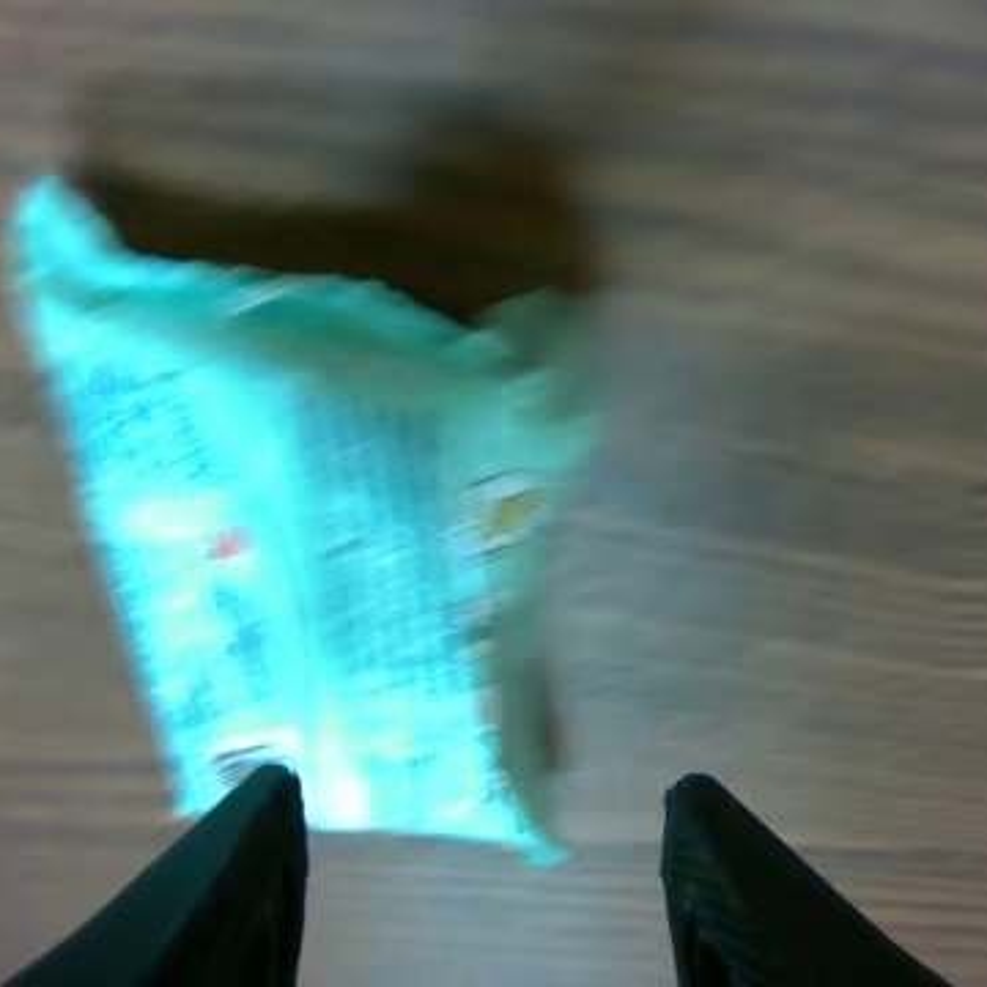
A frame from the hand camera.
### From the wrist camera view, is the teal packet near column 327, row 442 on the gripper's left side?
yep

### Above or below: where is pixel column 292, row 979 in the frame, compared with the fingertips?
below

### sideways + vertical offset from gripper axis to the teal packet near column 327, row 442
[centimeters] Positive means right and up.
(-2.1, 3.0)

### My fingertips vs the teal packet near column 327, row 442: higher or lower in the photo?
lower

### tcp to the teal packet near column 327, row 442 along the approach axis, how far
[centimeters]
3.2

